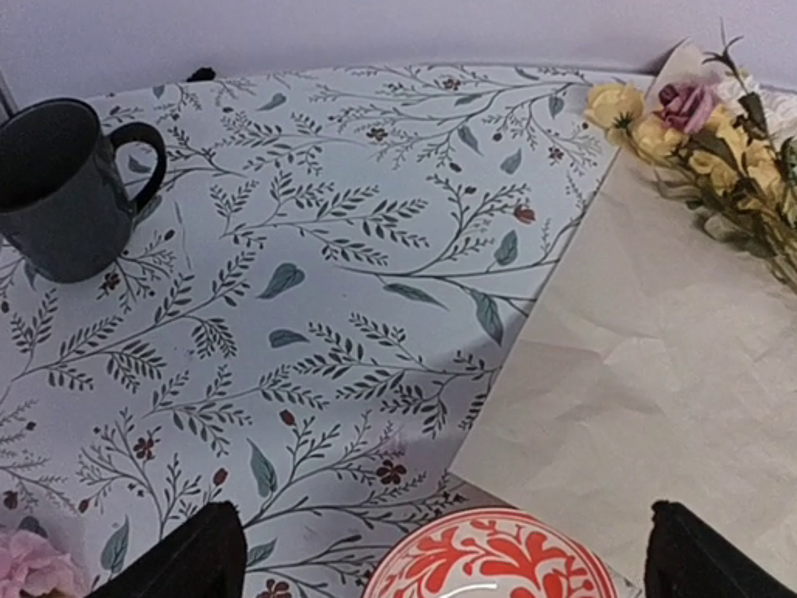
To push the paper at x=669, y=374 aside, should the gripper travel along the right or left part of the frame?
right

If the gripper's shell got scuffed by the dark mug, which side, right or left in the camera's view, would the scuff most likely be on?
left

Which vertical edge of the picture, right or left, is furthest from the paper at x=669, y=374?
left

